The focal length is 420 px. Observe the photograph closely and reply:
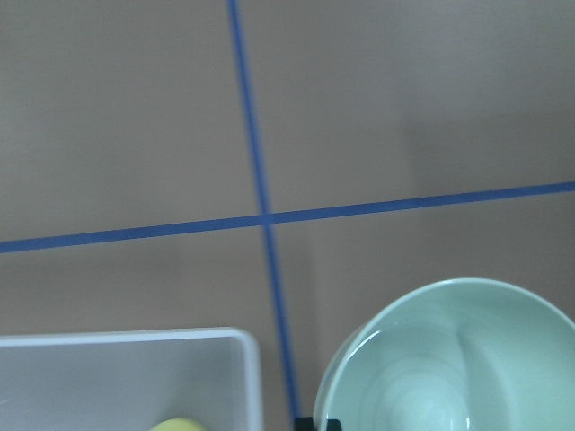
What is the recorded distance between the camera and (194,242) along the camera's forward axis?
1.262 ft

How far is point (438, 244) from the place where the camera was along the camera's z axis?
0.405m

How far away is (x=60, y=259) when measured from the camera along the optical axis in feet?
1.221

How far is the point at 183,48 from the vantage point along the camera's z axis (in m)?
0.411

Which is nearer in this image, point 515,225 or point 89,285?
point 89,285

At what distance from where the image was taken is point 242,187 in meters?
0.396

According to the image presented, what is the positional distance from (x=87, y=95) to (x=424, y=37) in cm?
34.3

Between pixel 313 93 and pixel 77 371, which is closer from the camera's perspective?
pixel 77 371

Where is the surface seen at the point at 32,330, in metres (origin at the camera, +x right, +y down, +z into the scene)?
(-0.221, 0.098, 0.361)

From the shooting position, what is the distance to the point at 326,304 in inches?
15.23

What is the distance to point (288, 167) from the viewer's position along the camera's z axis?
40.3 centimetres

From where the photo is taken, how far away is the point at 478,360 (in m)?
0.216

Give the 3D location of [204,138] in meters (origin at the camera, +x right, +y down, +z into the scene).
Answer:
(-0.080, -0.076, 0.399)

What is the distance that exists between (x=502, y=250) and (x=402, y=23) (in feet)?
0.832

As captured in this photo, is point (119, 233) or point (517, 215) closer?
point (119, 233)

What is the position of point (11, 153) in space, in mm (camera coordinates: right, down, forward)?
(-253, -59, 381)

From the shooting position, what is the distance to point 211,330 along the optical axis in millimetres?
374

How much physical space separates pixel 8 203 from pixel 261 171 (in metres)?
0.230

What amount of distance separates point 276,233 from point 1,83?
29.4 centimetres

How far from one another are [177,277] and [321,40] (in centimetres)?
27.4

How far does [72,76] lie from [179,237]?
186mm
